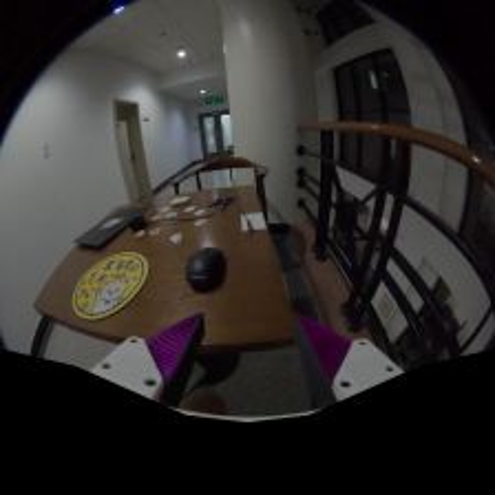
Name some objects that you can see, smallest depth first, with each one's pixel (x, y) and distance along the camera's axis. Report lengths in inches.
black computer mouse: [206, 268], 12.4 in
yellow round mouse pad: [113, 281], 13.2 in
small white paper piece: [257, 222], 20.2 in
black laptop: [118, 222], 23.7 in
wooden chair: [228, 164], 55.7 in

